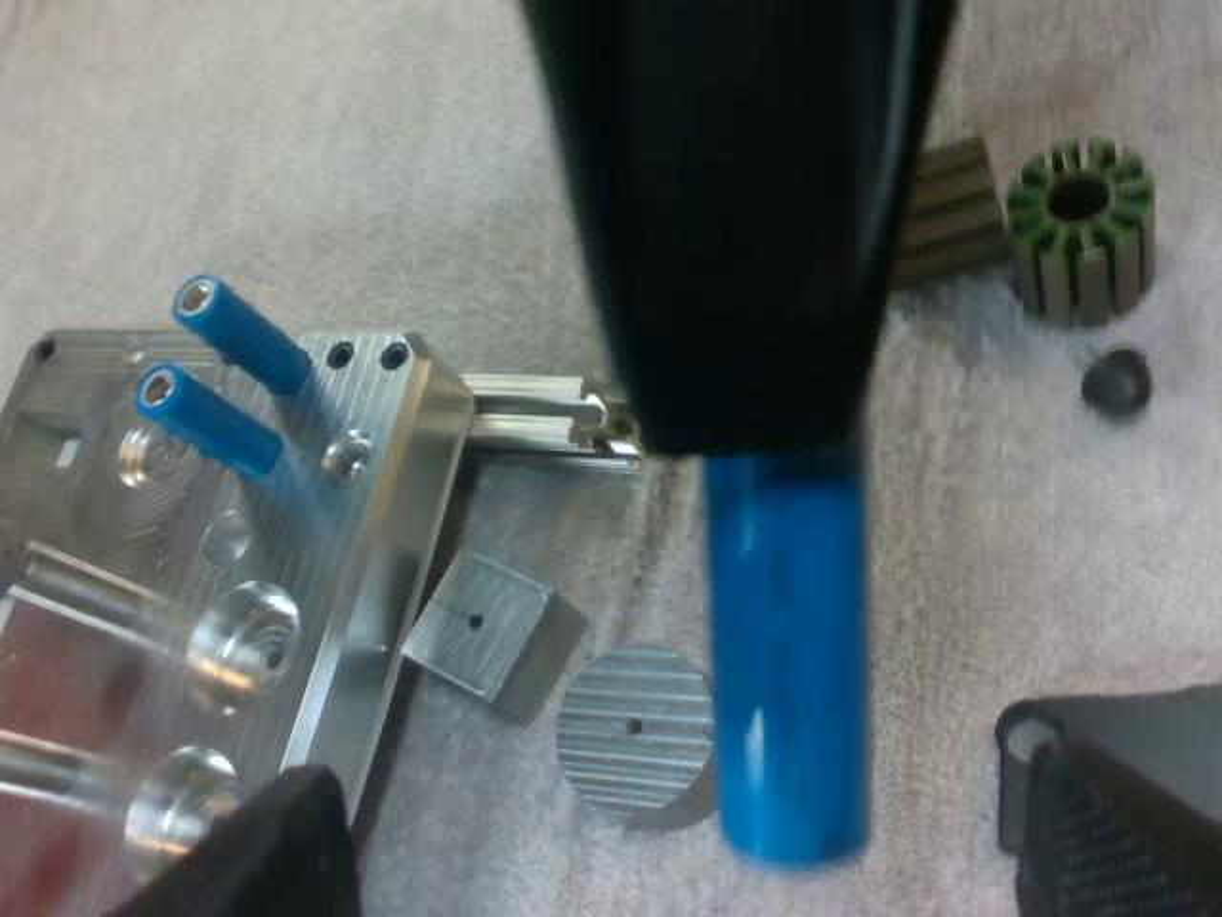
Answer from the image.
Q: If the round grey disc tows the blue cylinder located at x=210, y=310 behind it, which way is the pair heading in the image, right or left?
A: Right.
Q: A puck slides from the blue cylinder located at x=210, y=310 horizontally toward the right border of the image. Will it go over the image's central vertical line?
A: Yes.
